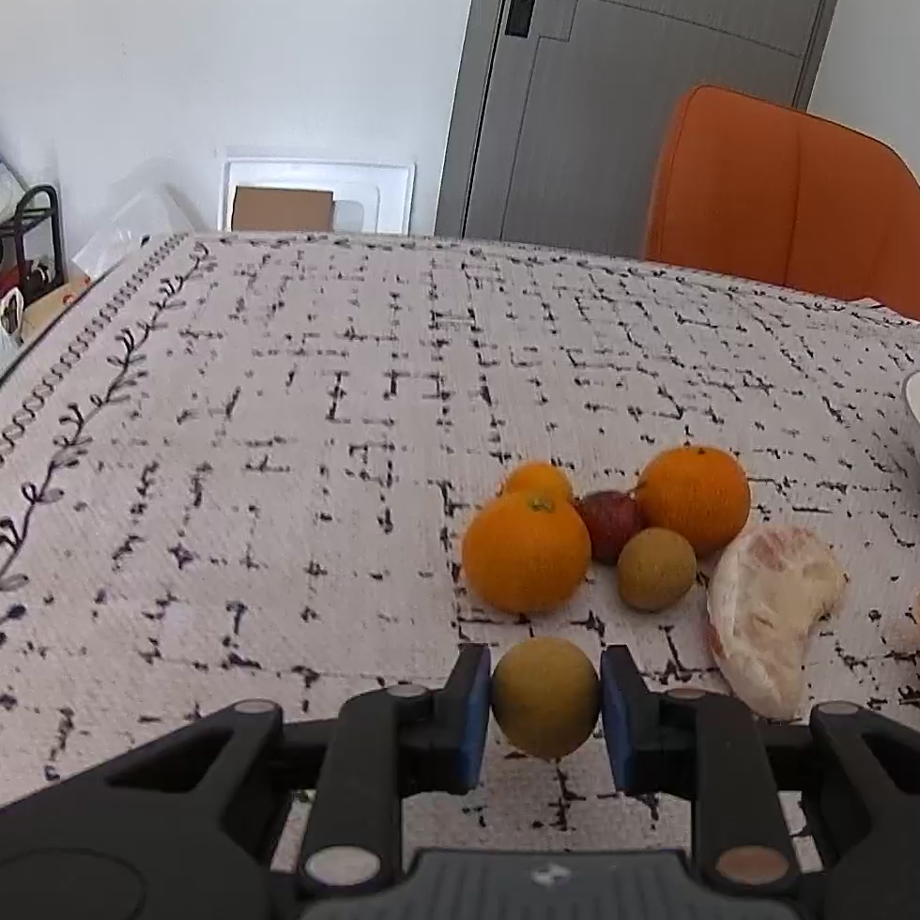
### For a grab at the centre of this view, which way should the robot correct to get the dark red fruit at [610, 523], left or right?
Right.

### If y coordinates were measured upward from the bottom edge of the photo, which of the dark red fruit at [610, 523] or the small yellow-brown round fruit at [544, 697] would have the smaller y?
The small yellow-brown round fruit.

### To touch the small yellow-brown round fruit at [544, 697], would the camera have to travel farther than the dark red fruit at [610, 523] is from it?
No.

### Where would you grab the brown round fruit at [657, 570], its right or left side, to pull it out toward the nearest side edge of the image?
Right.

